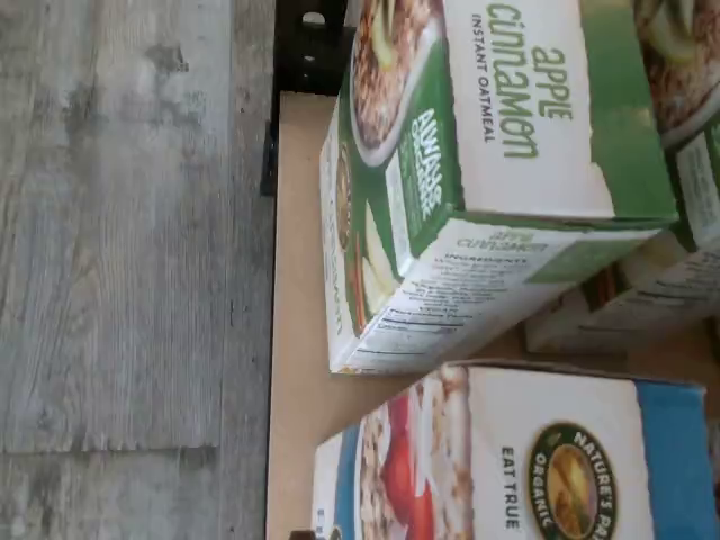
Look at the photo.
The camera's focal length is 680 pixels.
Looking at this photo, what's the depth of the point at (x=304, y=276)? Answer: 0.369 m
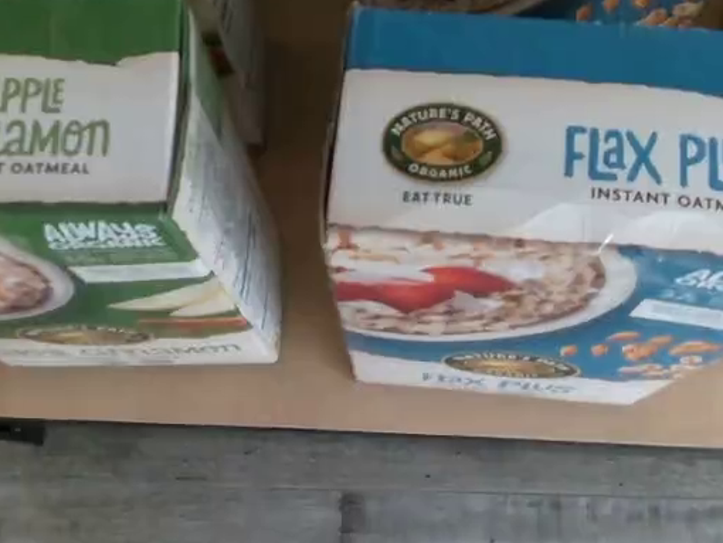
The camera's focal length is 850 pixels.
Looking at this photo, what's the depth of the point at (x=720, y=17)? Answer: 0.437 m
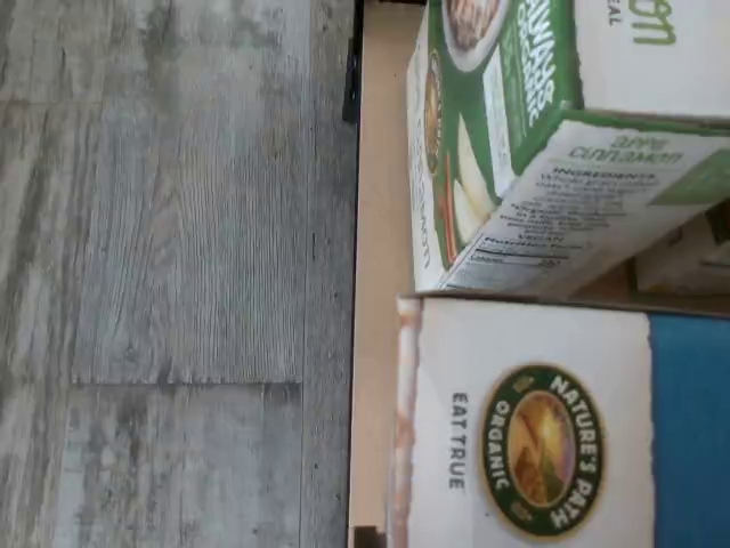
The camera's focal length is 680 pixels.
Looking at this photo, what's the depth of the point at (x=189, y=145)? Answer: 0.436 m
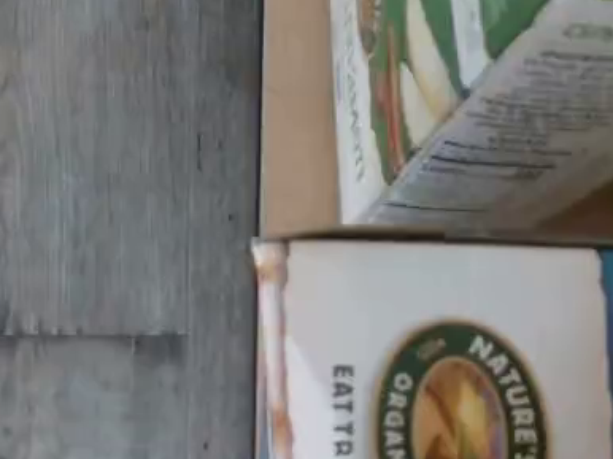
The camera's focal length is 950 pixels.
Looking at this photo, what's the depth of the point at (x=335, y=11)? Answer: 0.342 m
